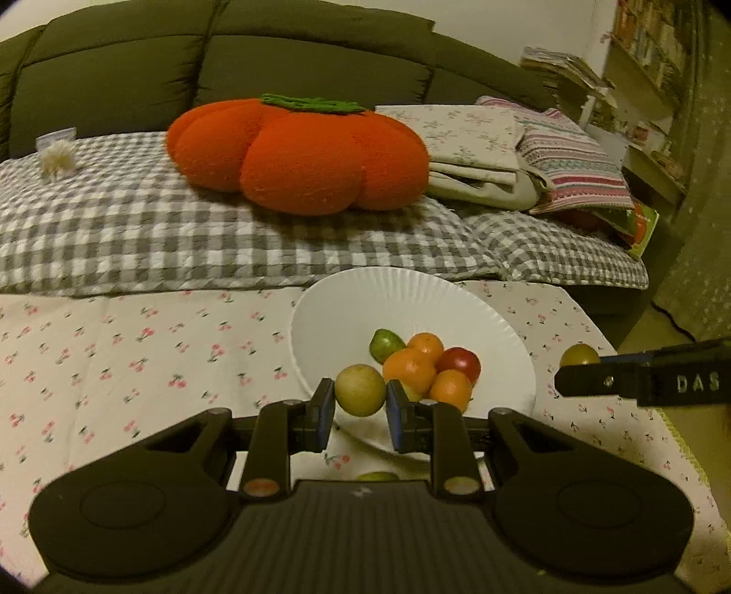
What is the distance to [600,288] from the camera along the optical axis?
0.595 metres

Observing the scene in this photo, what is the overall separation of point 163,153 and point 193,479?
0.616 metres

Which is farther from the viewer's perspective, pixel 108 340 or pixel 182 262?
pixel 182 262

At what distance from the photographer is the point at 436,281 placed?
35.1cm

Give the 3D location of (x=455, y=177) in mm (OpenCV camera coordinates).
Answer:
(172, -239, 575)

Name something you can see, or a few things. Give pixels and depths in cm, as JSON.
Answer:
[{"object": "plate", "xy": [329, 320], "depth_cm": 29.1}]

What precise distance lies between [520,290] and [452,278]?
0.107 m

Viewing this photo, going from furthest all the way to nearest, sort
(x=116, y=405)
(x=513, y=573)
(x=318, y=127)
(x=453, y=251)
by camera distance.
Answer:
(x=453, y=251) → (x=318, y=127) → (x=116, y=405) → (x=513, y=573)

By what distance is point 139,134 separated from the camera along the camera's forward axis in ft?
1.785

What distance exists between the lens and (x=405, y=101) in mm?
759

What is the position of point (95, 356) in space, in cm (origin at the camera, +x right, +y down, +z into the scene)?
(-23.1, 4.3, 22.8)

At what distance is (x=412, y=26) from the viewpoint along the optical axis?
27.49 inches

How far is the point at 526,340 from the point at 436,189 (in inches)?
12.86

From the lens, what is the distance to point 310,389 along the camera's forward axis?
0.706ft

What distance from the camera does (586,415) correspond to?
293 mm

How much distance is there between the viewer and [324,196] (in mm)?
336

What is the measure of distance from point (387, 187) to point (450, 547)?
0.367 meters

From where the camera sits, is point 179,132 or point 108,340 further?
point 179,132
